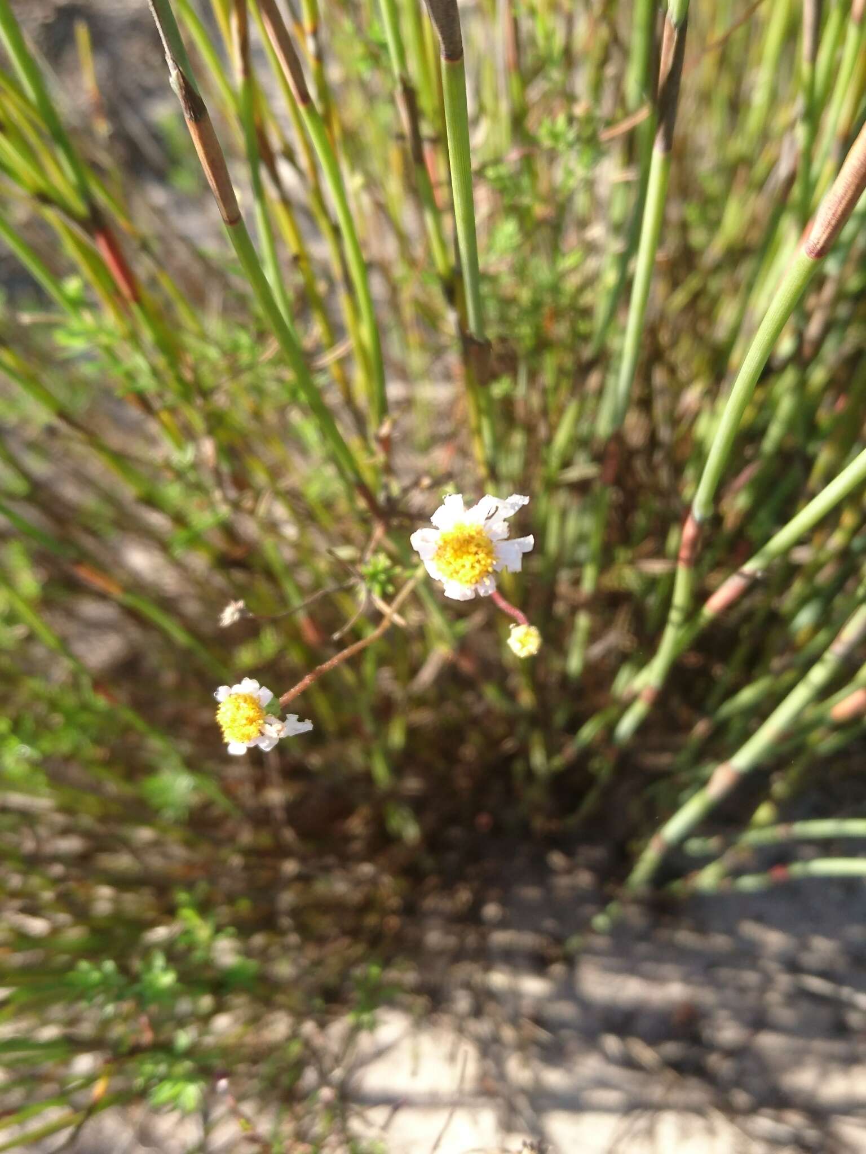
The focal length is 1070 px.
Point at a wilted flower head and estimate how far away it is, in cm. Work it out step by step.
Location: (471, 545)
Edges: (428, 572), (528, 501)
Size in the image = √((528 - 428)² + (572 - 501)²) = 123 px
Physical size ≈ 1.7 cm
Depth = focal length × physical size / size in the image = 1070 × 1.7 / 123 = 14.8 cm
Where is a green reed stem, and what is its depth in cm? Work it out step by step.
Location: (463, 187)
Edges: (451, 60), (477, 340)
Size in the image = √((477 - 451)² + (340 - 60)²) = 281 px
Physical size ≈ 3.7 cm
Depth = focal length × physical size / size in the image = 1070 × 3.7 / 281 = 14.1 cm
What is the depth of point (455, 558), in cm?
15.2
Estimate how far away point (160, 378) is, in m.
0.206
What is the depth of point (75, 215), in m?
0.185
